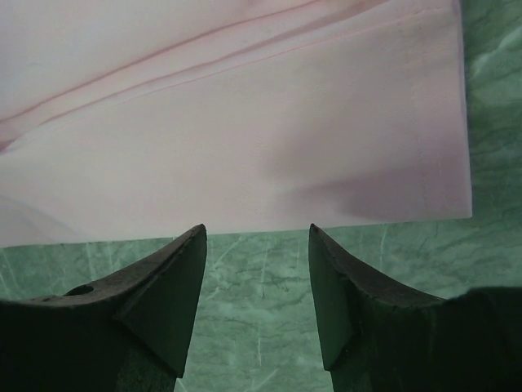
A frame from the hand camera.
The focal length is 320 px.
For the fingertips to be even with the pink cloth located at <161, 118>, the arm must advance 8.8 centimeters.
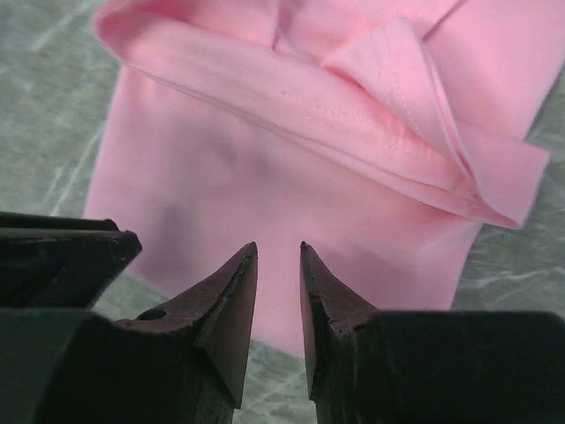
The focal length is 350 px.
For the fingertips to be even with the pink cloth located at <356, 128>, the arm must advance 5.4 centimeters.
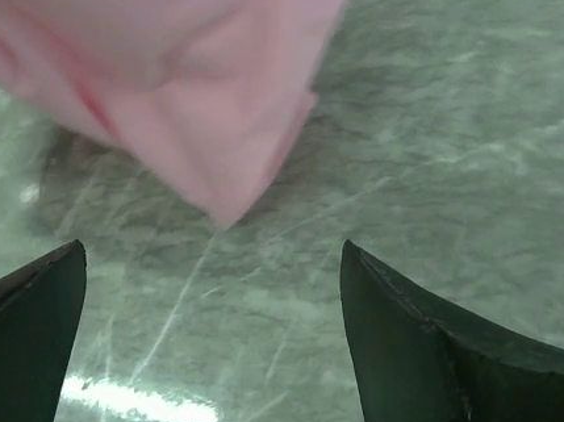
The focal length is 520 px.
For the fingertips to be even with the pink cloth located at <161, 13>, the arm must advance 12.0 centimeters.
